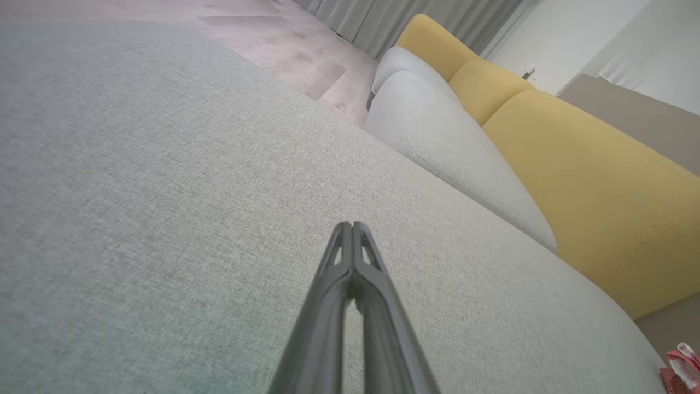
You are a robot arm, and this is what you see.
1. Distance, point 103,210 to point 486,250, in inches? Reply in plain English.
The distance from point 103,210 to point 486,250 is 13.3 in.
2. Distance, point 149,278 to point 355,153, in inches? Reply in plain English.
The distance from point 149,278 to point 355,153 is 9.1 in.
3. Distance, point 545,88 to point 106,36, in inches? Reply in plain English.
The distance from point 545,88 to point 106,36 is 87.0 in.
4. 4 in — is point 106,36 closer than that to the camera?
No.
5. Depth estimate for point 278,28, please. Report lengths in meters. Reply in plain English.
The z-distance from the camera to point 278,28 is 1.927 m.
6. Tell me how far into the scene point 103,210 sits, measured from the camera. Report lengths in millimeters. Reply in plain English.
Measured from the camera, point 103,210 is 130 mm away.
